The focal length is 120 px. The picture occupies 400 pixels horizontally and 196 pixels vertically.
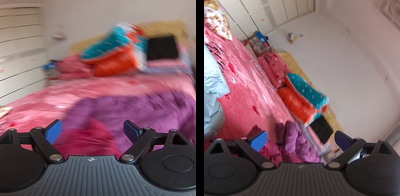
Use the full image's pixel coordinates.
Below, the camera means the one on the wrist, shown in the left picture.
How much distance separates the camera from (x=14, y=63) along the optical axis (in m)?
1.846

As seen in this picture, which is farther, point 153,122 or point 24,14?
point 24,14

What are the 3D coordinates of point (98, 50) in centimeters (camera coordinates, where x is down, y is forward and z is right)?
(-46.1, 113.8, 0.4)

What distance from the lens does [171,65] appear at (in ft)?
3.069

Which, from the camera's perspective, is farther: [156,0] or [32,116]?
[156,0]

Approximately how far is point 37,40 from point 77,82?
1.795 meters

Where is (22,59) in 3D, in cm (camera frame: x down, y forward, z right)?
(-74.5, 198.4, -149.4)

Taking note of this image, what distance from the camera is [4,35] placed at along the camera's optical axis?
1575 mm

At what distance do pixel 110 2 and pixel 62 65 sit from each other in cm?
115.5

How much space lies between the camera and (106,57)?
1.114 meters

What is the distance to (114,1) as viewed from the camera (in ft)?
4.252

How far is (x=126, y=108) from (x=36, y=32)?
8.911ft

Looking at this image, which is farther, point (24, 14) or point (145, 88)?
point (24, 14)

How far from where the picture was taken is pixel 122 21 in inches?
54.71

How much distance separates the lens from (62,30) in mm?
2009

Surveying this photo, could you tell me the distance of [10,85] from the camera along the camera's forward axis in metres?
1.821

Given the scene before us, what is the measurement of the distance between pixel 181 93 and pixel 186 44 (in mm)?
1106
